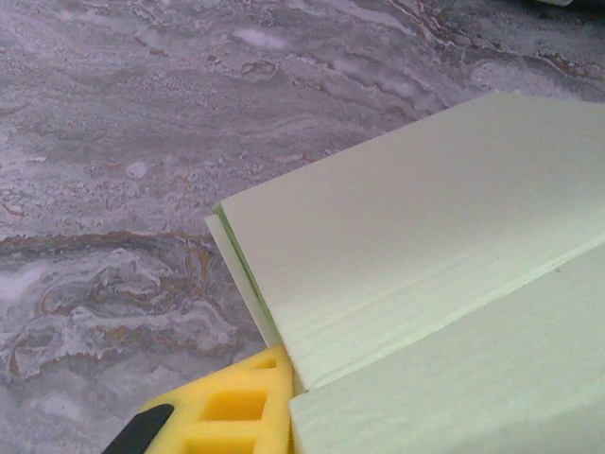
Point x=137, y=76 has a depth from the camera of 220 millimetres.
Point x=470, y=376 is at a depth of 56 millimetres.
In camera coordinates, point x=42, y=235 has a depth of 183 millimetres.
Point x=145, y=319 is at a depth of 171 millimetres.
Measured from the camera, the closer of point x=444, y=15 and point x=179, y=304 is point x=179, y=304.
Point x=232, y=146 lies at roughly 206 millimetres from the camera.
